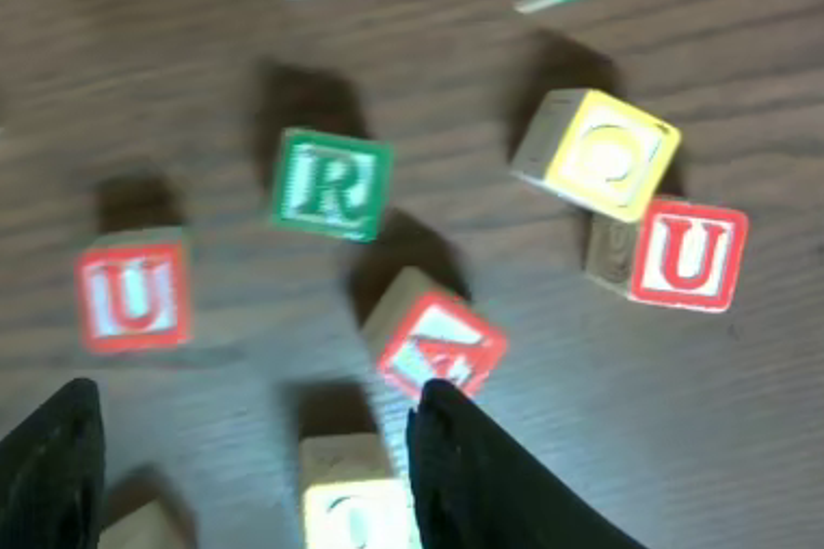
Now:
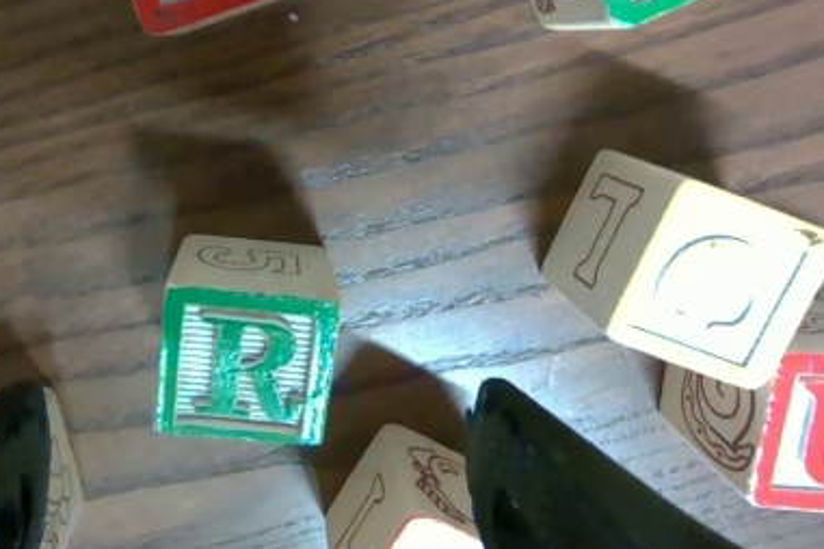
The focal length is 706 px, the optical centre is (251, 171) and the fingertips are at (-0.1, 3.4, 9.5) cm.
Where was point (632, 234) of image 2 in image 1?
[561, 124]
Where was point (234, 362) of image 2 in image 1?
[323, 184]
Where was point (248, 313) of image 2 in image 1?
[337, 153]
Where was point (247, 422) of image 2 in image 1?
[327, 224]
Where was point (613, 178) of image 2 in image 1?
[554, 101]
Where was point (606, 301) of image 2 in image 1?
[545, 163]
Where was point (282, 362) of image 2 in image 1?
[353, 185]
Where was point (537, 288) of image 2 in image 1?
[507, 179]
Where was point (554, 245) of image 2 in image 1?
[519, 150]
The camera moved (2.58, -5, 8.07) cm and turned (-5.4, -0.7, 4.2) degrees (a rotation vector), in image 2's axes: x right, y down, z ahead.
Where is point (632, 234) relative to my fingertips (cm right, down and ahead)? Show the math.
Match in image 1: (561, 124)
Lens distortion: small
Corrected for the turn = (561, 124) rotated by (5.4, 0.7, -4.2) degrees = (568, 33)
Parallax in y = 33 - 234 = -201 px
Pixels from centre = 33 - 171 = -138 px
Depth = (focal length * move down - pixels from centre * move ahead) / parallax = (706 * (-5) - (-138) * 8.07) / (-201) = (-3530 - (-1113.66)) / (-201) = -2416.34 / (-201) = 12.0 cm
Right of the camera = (x - centre x) * depth / focal length = (632 - 251) * 12.0 / 706 = 6.5 cm
Down from the camera = (y - centre y) * depth / focal length = (234 - 171) * 12.0 / 706 = 1.1 cm
From the fingertips = (right, down, depth) - fingertips = (6.5, 1.1, 12.0) - (-0.1, 3.4, 9.5) = (6.6, -2.3, 2.5) cm
Between the fingers? no
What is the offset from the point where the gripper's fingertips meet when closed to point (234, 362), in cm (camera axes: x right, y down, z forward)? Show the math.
Match in image 1: (323, 184)
Lens distortion: small
Corrected for the turn = (323, 184) rotated by (5.4, 0.7, -4.2) degrees = (330, 112)
Parallax in y = 112 - 362 = -250 px
Pixels from centre = 112 - 171 = -59 px
Depth = (focal length * move down - pixels from centre * move ahead) / parallax = (706 * (-5) - (-59) * 8.07) / (-250) = (-3530 - (-476.13)) / (-250) = -3053.87 / (-250) = 12.2 cm
Right of the camera = (x - centre x) * depth / focal length = (234 - 251) * 12.2 / 706 = -0.3 cm
Down from the camera = (y - centre y) * depth / focal length = (362 - 171) * 12.2 / 706 = 3.3 cm
From the fingertips = (right, down, depth) - fingertips = (-0.3, 3.3, 12.2) - (-0.1, 3.4, 9.5) = (-0.2, -0.1, 2.7) cm
Between the fingers? no
